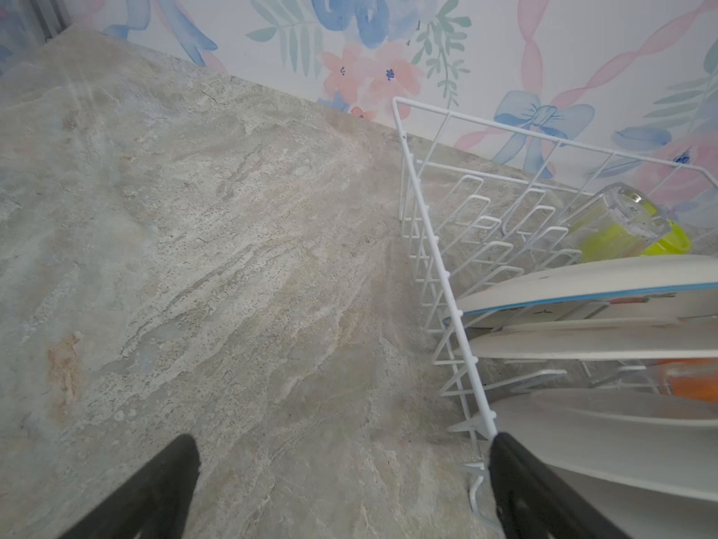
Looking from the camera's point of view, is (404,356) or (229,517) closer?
(229,517)

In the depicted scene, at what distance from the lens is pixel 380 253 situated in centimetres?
33.5

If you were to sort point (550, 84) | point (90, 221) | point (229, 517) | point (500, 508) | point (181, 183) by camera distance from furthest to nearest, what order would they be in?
point (550, 84)
point (181, 183)
point (90, 221)
point (229, 517)
point (500, 508)

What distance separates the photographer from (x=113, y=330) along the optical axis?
0.21 meters

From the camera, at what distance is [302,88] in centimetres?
45.2

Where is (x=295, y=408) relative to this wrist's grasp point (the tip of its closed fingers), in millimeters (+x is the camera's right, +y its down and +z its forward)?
(-44, 47, 135)

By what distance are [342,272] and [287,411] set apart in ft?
0.43

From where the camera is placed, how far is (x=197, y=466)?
0.09 meters

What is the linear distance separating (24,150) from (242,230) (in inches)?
8.32

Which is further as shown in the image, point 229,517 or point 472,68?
point 472,68

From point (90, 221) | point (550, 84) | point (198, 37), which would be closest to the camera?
point (90, 221)

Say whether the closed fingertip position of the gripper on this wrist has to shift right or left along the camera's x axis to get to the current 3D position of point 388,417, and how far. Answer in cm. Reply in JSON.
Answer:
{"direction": "right", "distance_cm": 2.9}

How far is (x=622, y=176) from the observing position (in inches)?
21.46

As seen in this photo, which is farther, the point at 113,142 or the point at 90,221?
the point at 113,142

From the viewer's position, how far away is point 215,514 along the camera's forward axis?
0.595 feet

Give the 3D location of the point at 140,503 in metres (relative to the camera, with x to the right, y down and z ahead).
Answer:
(-0.049, 0.049, 0.064)

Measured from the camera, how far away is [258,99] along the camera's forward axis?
0.41 m

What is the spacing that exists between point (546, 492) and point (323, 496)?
0.590 feet

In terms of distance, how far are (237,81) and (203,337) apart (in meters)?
0.35

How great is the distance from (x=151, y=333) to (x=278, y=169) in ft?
0.71

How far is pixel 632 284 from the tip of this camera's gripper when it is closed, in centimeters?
15.0

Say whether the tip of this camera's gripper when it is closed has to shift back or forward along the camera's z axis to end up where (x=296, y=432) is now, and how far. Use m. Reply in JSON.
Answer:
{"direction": "forward", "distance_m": 0.126}

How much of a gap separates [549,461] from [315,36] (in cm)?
48.0

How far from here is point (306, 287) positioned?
0.28m

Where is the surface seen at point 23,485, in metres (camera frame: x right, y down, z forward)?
(-0.194, 0.116, 0.161)

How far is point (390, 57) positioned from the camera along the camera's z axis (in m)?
0.42

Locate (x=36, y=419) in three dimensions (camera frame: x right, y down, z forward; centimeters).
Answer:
(-20.3, 8.8, 17.7)
